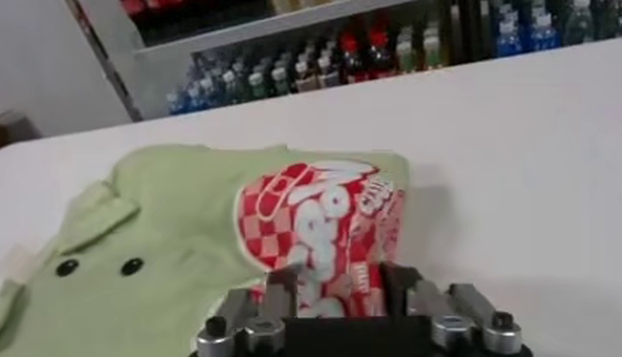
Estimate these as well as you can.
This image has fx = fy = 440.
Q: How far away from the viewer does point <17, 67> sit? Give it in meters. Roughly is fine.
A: 2.29 meters
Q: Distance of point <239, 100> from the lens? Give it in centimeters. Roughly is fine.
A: 133 centimeters
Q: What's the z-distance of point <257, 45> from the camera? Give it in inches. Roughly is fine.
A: 57 inches
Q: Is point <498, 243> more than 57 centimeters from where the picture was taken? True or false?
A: false
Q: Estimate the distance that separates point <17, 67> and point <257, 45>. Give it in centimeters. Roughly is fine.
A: 156 centimeters
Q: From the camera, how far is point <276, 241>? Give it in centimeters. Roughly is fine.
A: 23 centimeters
